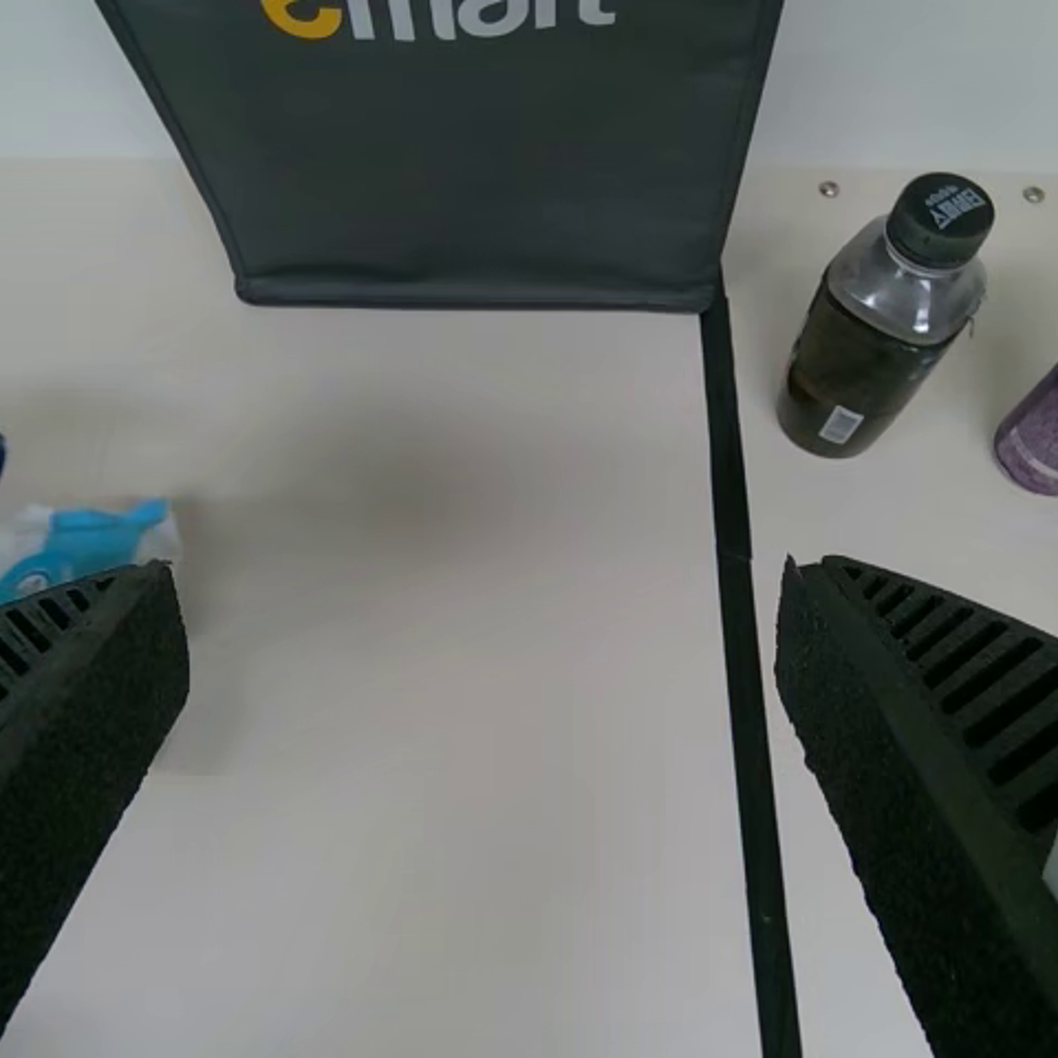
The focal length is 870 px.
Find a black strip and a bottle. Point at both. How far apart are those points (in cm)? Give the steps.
Black strip: pixel (774, 981), depth ≈ 38.6 cm
Bottle: pixel (898, 296), depth ≈ 38.5 cm
Gap across the image ≈ 31.2 cm
Depth gap = 38.6 - 38.5 = 0.1 cm
Straight-line distance = √(gap across the image² + depth gap²) = √(31.2² + 0.1²) = 31.2 cm
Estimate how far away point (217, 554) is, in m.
0.467
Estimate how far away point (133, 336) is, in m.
0.527
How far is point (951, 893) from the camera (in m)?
0.069
